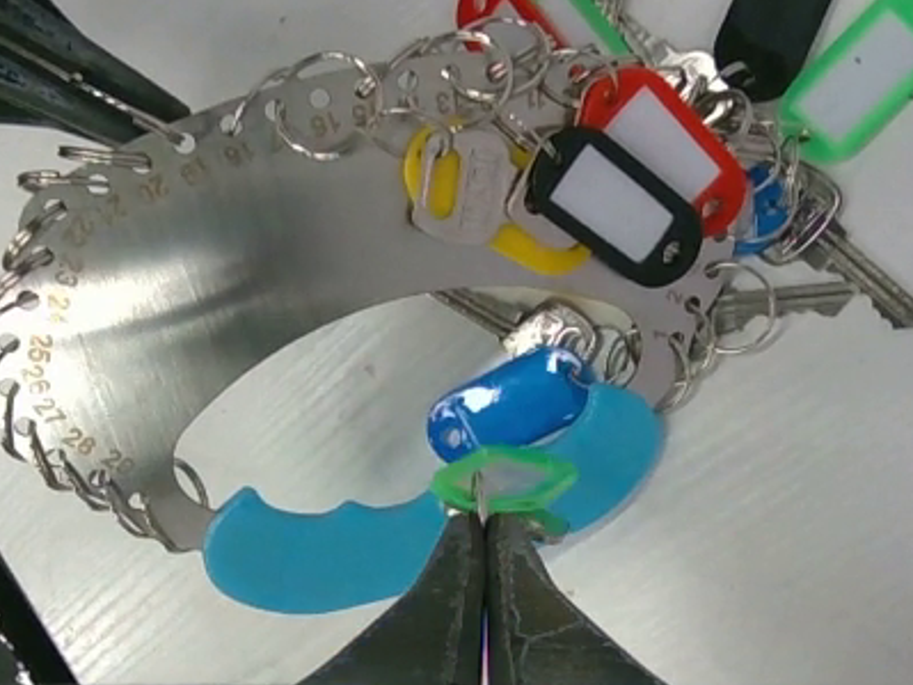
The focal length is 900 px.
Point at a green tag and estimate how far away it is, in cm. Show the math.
Location: (861, 81)
Endpoints: (840, 36), (907, 102)
Size in pixels = √((907 - 840)² + (102 - 36)²) = 94 px
Physical size ≈ 2.2 cm
Depth = focal length · physical size / size in pixels = 900 · 2.2 / 94 = 21.1 cm
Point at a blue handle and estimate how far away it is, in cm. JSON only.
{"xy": [278, 562], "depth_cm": 20.7}
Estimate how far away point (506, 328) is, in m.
0.242
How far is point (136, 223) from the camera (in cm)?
17.8
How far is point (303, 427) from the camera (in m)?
0.263
